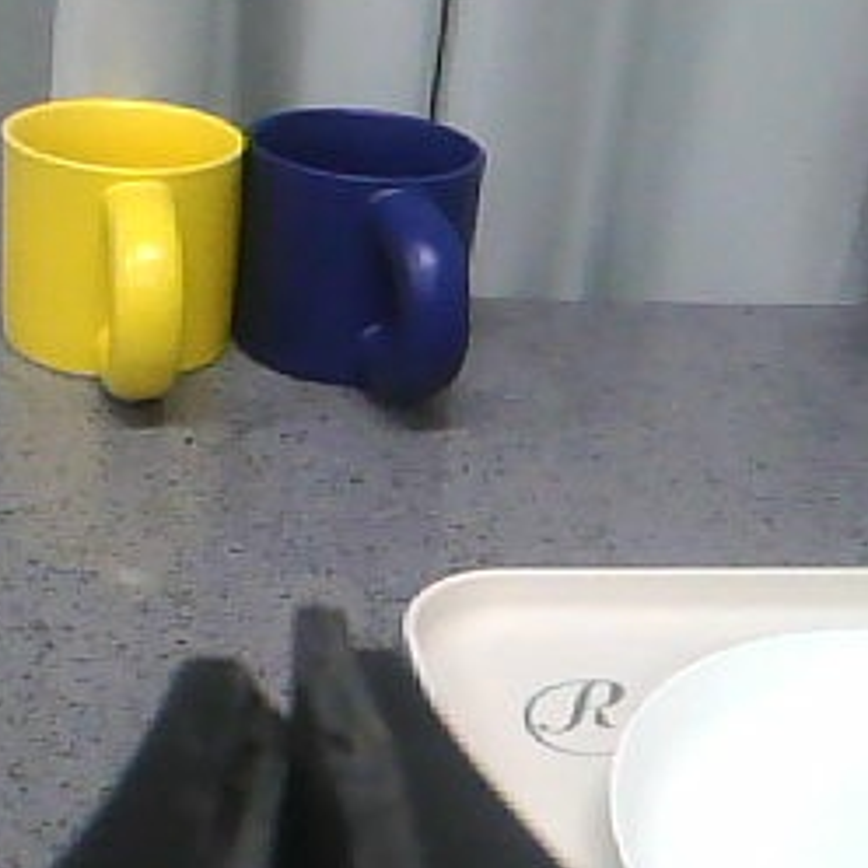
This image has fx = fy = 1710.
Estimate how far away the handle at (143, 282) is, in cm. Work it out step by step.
Physical span ≈ 7.4 cm
Opposite edges: (143, 183), (143, 400)
Span in the image = 400 − 183 = 217 px
Distance = focal length × physical span / span in the image = 1710 × 7.4 / 217 = 58.3 cm
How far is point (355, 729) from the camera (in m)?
0.105
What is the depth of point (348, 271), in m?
0.605
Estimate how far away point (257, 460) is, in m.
0.570
